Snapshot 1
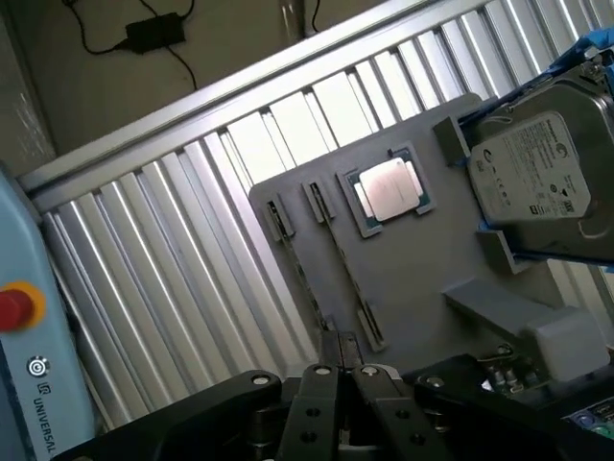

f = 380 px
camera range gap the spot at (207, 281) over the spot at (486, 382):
7.7 centimeters.
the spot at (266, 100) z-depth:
31.8 centimeters.
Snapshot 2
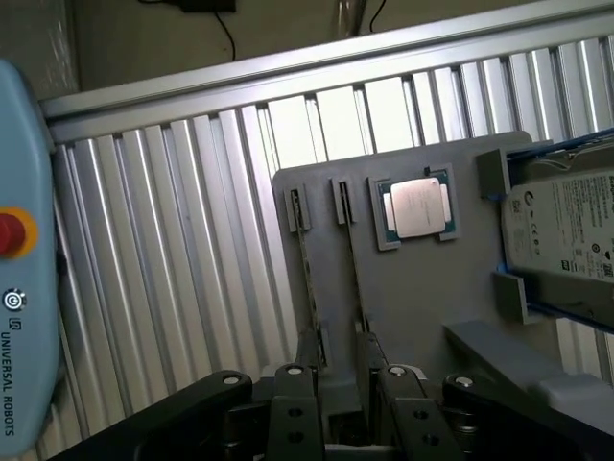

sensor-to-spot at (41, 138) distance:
26.9 centimeters.
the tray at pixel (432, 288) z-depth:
30.1 centimeters.
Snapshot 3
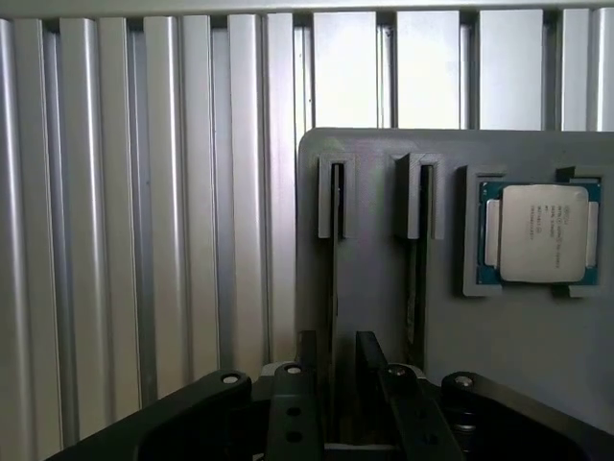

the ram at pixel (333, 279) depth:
16.2 centimeters.
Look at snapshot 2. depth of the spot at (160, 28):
114.0 centimeters.
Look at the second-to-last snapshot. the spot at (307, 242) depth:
30.2 centimeters.
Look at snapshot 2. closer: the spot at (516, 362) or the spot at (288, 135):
The spot at (516, 362).
